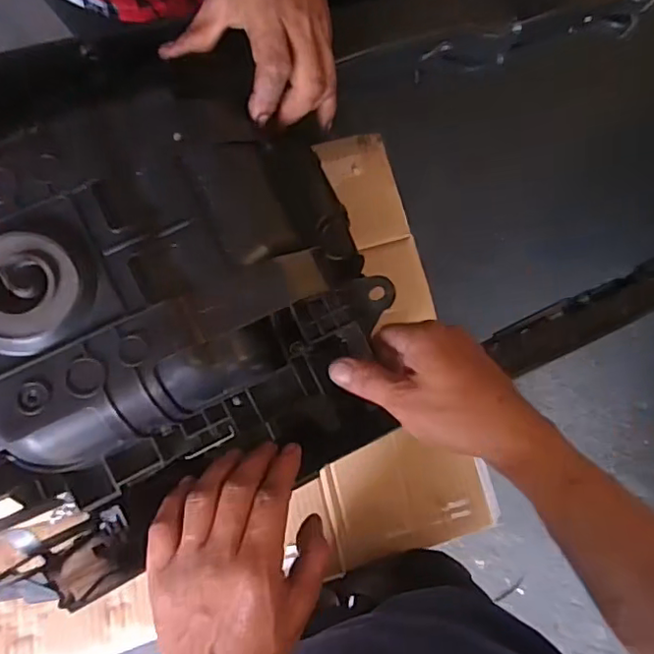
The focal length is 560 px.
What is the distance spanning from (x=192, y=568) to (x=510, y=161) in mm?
1016

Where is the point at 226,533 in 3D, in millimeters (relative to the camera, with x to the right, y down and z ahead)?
(-55, 116, 328)

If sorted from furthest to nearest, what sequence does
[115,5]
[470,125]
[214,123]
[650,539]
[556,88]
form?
1. [470,125]
2. [556,88]
3. [115,5]
4. [214,123]
5. [650,539]

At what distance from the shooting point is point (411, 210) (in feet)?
4.004

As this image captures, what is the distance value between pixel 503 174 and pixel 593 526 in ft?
3.093

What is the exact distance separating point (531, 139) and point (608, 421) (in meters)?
0.621

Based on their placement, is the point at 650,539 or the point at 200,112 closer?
the point at 650,539

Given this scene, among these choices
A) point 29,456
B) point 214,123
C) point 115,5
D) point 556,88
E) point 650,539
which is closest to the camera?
point 650,539

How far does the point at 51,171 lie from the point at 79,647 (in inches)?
20.76

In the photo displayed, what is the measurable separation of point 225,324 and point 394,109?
92.0cm

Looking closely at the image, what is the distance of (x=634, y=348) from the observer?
1188mm

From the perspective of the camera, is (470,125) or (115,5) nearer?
(115,5)

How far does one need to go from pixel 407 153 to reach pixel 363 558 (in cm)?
83.2

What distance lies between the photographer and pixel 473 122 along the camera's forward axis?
110.9cm

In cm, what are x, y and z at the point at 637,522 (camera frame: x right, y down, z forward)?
(17.7, 11.1, 30.5)

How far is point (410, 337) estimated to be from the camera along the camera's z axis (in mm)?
365

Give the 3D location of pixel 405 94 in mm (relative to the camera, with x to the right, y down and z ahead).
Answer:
(162, -469, 1121)

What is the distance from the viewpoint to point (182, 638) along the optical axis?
32.5 centimetres

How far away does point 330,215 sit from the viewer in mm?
459

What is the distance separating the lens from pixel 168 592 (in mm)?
333

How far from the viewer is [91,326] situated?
1.134 feet

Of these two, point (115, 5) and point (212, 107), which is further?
point (115, 5)

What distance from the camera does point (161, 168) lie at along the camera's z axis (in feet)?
1.212
